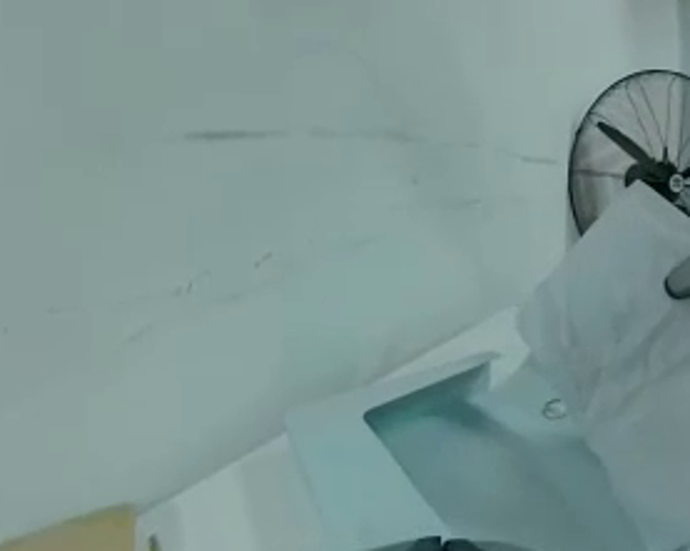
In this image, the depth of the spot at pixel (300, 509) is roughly 11.7 inches.
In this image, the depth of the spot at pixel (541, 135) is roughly 35.7 inches.
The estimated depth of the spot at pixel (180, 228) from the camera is 14.6 inches.
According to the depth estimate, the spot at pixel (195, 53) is 14.1 inches from the camera.
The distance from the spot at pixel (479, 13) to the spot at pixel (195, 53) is 22.7 inches.
